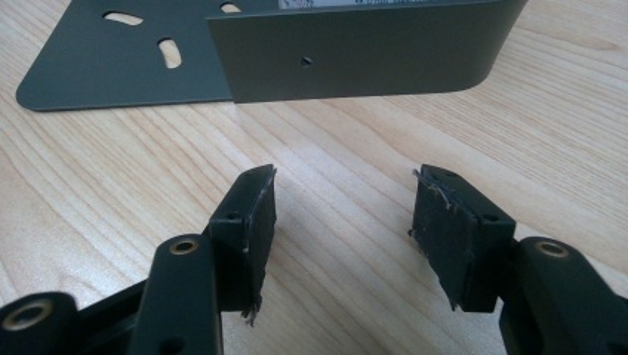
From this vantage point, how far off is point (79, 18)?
Its depth is about 6.9 inches.
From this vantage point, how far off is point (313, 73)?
Its depth is about 5.0 inches.
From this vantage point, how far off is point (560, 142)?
Its depth is about 4.9 inches.
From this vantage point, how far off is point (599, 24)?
Its depth is about 6.3 inches.
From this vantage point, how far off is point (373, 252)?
Its depth is about 4.1 inches.
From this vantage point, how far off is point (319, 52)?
Its depth is about 4.7 inches.
